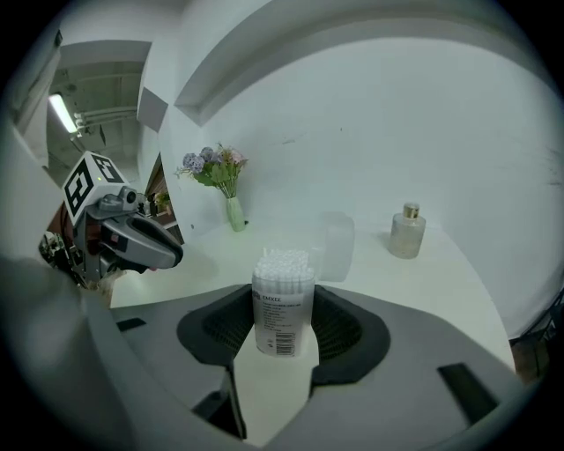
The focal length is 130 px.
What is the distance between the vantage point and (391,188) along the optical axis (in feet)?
0.969

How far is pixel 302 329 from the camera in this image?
8.2cm

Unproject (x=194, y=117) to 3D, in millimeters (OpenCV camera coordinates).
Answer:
(-541, -642, 595)

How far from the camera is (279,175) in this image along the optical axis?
476mm

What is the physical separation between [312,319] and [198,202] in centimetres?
86.2

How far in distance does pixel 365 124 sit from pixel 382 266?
1.148 feet

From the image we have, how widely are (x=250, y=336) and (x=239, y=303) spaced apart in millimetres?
113

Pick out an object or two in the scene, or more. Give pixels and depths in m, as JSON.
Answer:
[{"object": "translucent lid", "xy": [337, 246], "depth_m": 0.304}, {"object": "cotton swab container", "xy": [282, 309], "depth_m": 0.076}]

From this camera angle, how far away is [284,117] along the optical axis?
38.5 cm

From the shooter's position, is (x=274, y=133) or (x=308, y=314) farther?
(x=274, y=133)

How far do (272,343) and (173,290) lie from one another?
28.7cm

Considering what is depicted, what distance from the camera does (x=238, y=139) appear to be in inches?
20.54

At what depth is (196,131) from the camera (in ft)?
2.067

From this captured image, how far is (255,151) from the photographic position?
49.7cm

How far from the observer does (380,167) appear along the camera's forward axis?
0.295 metres

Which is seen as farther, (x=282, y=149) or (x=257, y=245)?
(x=282, y=149)

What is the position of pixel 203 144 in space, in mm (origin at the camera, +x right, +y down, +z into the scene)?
(-492, -486, 679)

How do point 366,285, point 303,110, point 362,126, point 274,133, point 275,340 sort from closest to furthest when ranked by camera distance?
point 275,340
point 366,285
point 362,126
point 303,110
point 274,133
